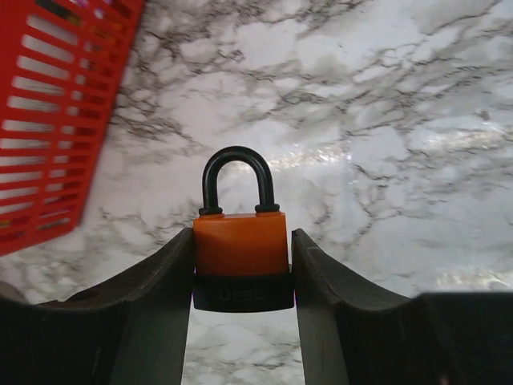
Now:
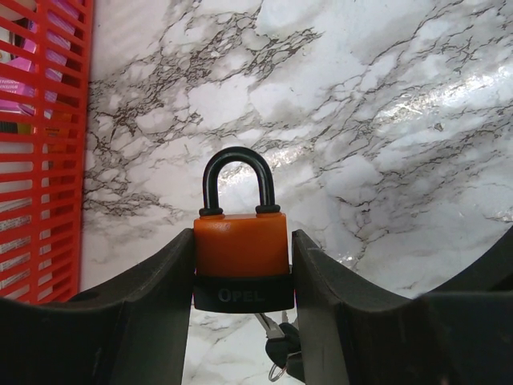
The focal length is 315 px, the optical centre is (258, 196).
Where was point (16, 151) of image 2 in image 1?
[60, 37]
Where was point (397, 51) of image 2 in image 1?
[462, 26]
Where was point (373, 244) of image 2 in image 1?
[380, 222]
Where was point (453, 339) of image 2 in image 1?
on the gripper
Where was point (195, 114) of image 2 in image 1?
[238, 51]
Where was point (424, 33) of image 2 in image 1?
[498, 11]
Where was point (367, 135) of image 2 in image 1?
[405, 109]
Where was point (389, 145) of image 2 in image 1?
[425, 123]
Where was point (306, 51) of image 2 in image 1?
[366, 9]
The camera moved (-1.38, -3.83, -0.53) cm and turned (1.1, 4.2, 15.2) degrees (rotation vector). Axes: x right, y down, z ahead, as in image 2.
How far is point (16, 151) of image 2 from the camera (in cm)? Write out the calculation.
Match in image 1: (60, 37)
Lens distortion: small
Corrected for the turn = (60, 37) rotated by (-1.1, -4.2, -15.2) degrees = (-8, 99)
Shift in y = 99 − 151 = -52 px
Pixels from centre = 99 − 196 = -97 px
Depth = (focal length × move down − pixels from centre × move ahead) / shift = (315 × (-3.83) − (-97) × (-0.53)) / (-52) = (-1206.45 − 51.41) / (-52) = -1257.86 / (-52) = 24.2 cm
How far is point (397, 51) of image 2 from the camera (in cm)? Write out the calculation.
Match in image 1: (462, 26)
Lens distortion: small
Corrected for the turn = (462, 26) rotated by (-1.1, -4.2, -15.2) degrees = (381, -2)
Shift in y = -2 − 51 = -53 px
Pixels from centre = -2 − 196 = -198 px
Depth = (focal length × move down − pixels from centre × move ahead) / shift = (315 × (-3.83) − (-198) × (-0.53)) / (-53) = (-1206.45 − 104.94) / (-53) = -1311.39 / (-53) = 24.7 cm
